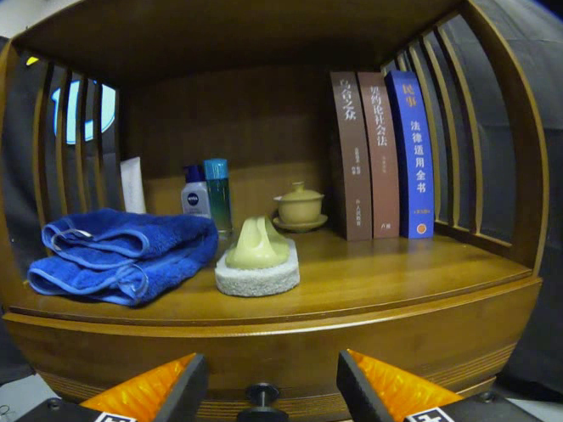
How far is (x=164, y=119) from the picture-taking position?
489mm

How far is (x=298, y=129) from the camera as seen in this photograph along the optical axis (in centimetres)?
50.4

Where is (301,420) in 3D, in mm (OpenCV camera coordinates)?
(16, 172, 145)

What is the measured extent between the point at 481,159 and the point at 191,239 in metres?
0.359

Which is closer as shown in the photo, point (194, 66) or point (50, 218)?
point (50, 218)

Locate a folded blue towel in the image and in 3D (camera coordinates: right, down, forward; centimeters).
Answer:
[121, 256], at (-14.8, 4.3, 22.3)

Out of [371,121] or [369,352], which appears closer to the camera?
[369,352]

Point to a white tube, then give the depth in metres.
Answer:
(133, 183), 0.425 metres

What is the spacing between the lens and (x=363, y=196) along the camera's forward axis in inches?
13.94

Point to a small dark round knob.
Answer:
(261, 407)

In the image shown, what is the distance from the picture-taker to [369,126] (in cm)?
34.5

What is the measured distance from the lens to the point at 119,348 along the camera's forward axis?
0.152 m

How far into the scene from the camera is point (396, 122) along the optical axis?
0.341 meters

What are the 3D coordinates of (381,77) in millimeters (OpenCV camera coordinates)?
(140, -221, 333)

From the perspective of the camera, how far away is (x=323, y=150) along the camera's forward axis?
1.668 feet

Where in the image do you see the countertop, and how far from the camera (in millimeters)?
[384,277], 225 millimeters

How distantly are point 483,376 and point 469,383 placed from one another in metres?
0.019

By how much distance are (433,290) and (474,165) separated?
0.650 ft

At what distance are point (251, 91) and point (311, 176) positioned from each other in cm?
22.3

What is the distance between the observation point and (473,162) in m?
0.275

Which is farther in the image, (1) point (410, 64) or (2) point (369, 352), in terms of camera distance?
(1) point (410, 64)

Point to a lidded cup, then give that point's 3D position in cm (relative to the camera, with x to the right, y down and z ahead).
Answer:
(301, 207), at (2.9, -0.6, 41.9)
